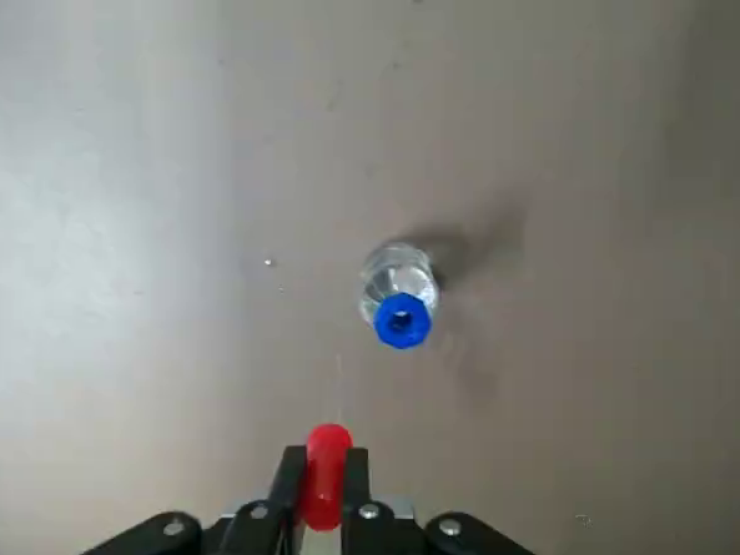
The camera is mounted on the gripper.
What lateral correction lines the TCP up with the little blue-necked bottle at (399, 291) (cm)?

3.8 cm to the right

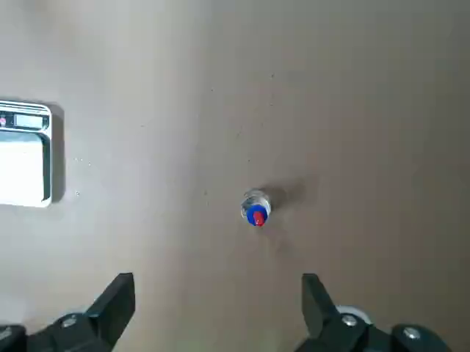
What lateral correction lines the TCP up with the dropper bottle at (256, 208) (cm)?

4.2 cm to the right

